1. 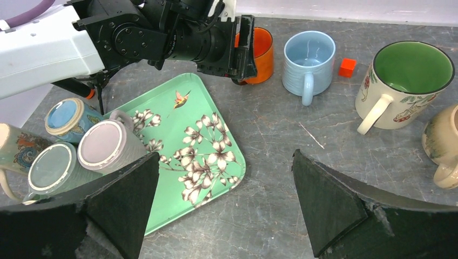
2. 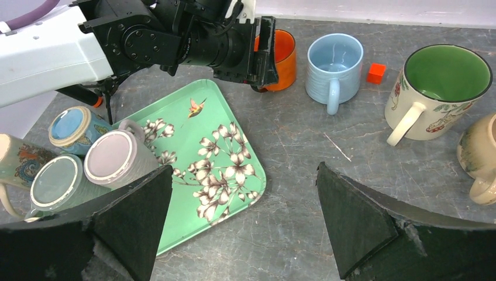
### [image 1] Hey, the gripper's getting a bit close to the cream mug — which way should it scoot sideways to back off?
left

